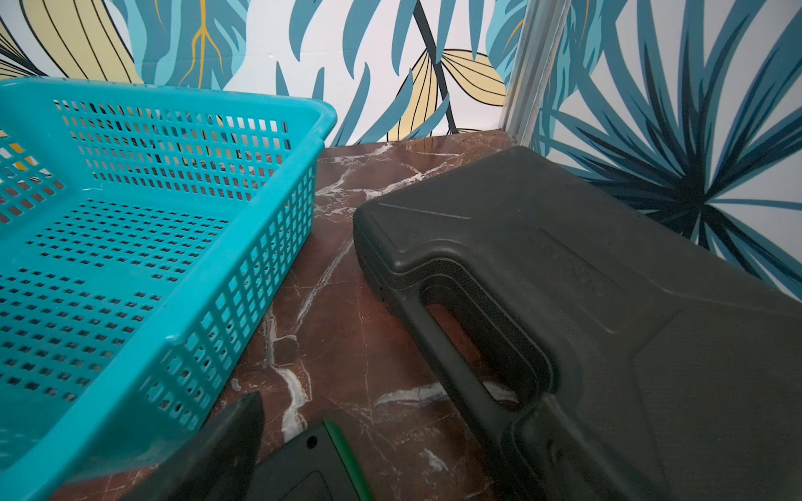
Do I correct left or right to get aligned with the black plastic carry case at (607, 304)? Tell me briefly.
Should be right.
how far do the fingers have to go forward to get to the black plastic carry case at (607, 304)
Tell me briefly.
Around 6.3 centimeters forward.
